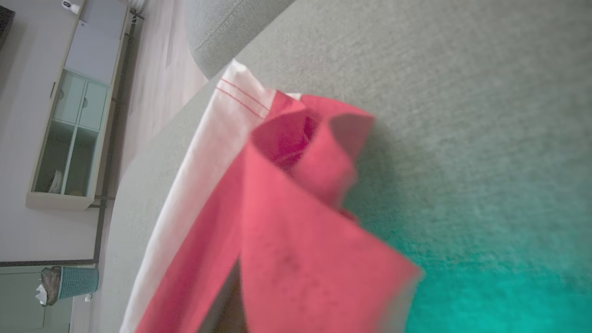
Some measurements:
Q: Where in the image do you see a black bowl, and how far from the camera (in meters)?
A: No black bowl in this image
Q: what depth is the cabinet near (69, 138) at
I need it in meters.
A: 1.63 m
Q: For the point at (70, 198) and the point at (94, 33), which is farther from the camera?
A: The point at (94, 33)
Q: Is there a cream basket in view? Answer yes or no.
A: No
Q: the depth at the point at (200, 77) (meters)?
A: 1.12 m
